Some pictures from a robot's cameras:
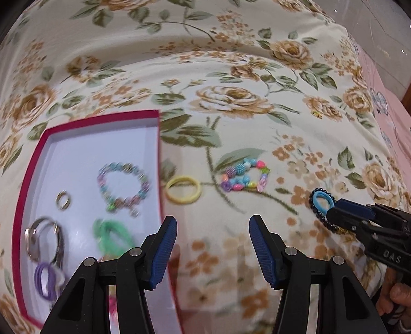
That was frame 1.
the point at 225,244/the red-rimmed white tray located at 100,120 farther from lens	the red-rimmed white tray located at 100,120
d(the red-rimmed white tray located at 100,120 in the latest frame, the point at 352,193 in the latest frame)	41.5 centimeters
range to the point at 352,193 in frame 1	19.7 centimeters
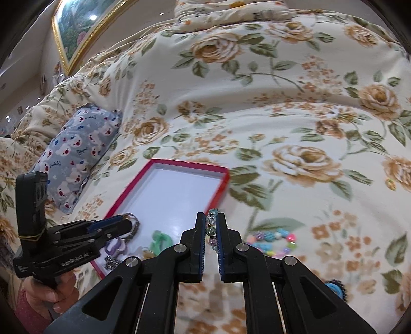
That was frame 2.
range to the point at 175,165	35.7 centimeters
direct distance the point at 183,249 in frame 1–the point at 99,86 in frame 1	40.1 centimeters
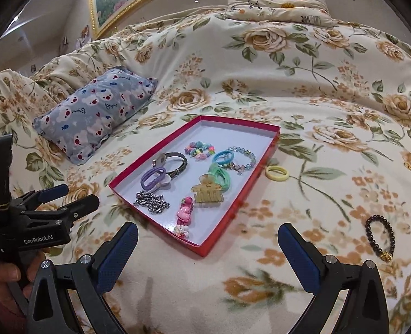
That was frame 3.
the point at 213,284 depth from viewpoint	12.8 centimeters
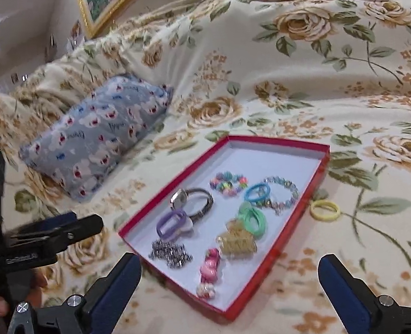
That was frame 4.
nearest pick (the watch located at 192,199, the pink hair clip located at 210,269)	the pink hair clip
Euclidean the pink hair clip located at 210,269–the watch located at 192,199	15.1 centimeters
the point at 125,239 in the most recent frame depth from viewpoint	30.0 centimeters
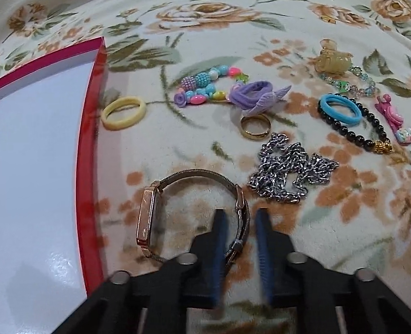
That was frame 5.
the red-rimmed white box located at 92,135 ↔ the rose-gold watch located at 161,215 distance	8.3 centimeters
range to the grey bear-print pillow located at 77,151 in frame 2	49.8 centimeters
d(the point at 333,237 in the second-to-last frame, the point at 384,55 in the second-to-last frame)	51.9 centimeters
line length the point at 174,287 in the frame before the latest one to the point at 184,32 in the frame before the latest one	79.9 centimeters
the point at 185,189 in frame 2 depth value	31.6 centimeters
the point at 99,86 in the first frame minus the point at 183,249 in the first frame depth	17.0 centimeters
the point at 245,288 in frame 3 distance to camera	11.8 centimeters
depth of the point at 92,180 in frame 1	17.7 centimeters
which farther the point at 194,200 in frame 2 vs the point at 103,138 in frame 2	the point at 103,138 in frame 2
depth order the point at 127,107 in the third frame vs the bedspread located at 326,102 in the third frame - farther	the point at 127,107 in the third frame
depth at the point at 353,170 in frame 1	23.0 centimeters
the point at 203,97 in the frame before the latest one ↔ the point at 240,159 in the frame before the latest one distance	37.3 centimeters
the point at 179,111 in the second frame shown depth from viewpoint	53.1 centimeters
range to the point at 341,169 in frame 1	22.9 centimeters
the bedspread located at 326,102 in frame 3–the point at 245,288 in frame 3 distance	57.9 centimeters
